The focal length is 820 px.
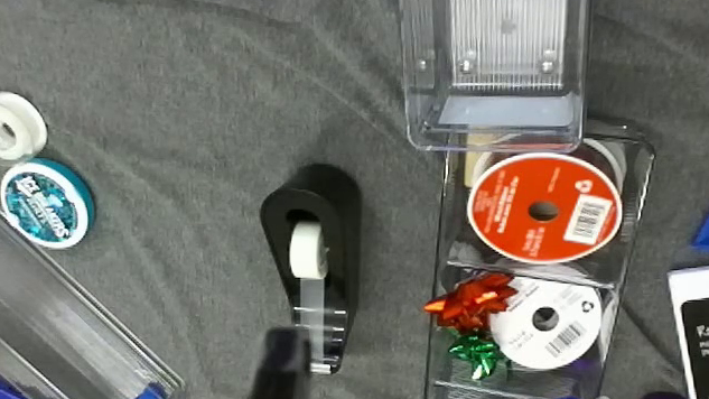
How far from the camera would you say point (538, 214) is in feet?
1.785

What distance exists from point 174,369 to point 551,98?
17.37 inches

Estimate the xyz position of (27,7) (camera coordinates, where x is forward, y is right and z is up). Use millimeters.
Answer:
(625, -238, 139)

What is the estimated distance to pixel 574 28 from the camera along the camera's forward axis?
51.3cm

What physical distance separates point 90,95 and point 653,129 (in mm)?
414

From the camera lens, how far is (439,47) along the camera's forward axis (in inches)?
21.31

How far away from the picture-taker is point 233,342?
73.3 cm

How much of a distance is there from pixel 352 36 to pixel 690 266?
0.957 feet

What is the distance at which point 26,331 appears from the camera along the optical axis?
0.774 m

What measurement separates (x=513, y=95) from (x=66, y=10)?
0.328 m

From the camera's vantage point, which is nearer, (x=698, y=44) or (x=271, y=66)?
(x=698, y=44)

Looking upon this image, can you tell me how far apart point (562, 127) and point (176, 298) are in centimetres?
38.4

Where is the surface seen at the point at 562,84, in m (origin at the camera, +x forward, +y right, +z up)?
(0.527, 0.133, 0.072)

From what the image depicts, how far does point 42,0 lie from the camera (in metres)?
0.619

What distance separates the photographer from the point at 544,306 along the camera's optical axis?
1.960 ft

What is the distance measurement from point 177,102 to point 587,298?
33.8 cm

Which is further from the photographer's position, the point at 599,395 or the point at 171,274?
the point at 171,274

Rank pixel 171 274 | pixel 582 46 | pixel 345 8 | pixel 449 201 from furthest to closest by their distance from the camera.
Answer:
pixel 171 274 → pixel 449 201 → pixel 345 8 → pixel 582 46

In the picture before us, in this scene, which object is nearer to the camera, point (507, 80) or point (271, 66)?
point (507, 80)

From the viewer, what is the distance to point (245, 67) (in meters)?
0.604

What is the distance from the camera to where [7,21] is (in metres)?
0.634

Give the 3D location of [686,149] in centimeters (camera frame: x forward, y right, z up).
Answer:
(54.9, 22.2, 3.3)

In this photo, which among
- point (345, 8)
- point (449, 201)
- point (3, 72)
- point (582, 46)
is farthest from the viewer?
point (3, 72)
